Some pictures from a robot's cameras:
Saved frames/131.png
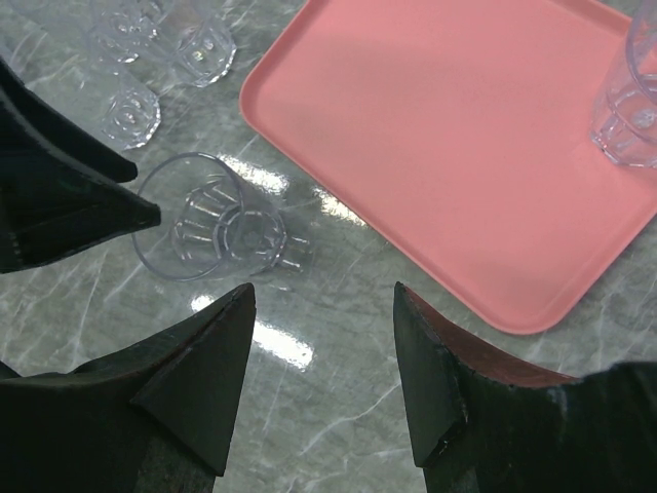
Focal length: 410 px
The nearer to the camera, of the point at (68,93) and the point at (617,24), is the point at (617,24).
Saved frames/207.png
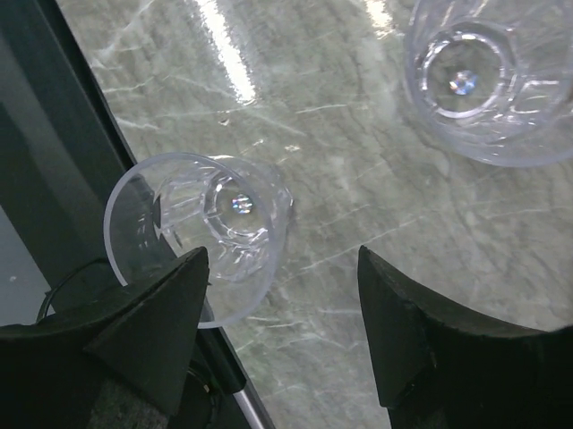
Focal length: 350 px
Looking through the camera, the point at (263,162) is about 23.5 cm away.
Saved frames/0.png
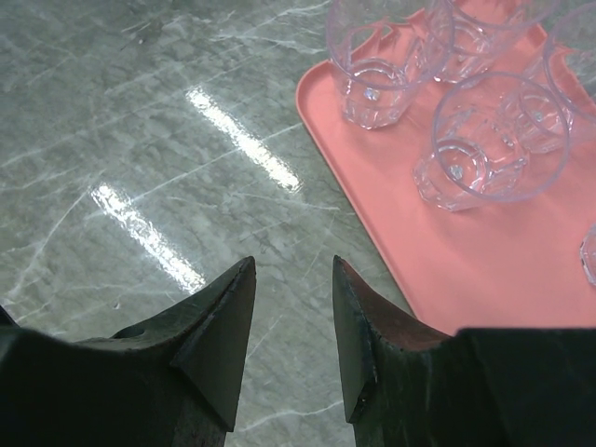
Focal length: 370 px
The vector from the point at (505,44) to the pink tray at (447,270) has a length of 20.9 cm.
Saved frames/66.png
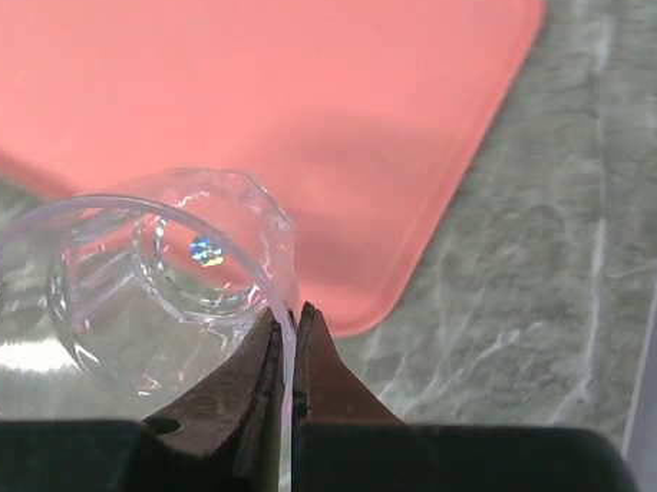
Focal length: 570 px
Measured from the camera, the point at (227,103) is 28.4 cm away.
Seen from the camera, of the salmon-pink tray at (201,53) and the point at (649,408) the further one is the point at (649,408).
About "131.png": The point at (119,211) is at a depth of 23.5 cm.
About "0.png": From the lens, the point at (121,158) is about 33.0 cm away.
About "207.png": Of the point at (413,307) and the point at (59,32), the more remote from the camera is the point at (59,32).
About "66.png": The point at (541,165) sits 31.0 cm from the camera.
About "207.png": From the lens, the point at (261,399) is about 28.2 cm away.
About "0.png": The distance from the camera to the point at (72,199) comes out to 32.7 cm.
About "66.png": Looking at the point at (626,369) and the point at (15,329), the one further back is the point at (626,369).
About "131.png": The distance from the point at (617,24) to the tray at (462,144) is 13.0 cm.
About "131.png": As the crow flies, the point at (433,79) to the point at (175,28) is 26.0 cm.
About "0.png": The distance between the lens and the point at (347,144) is 31.8 cm.
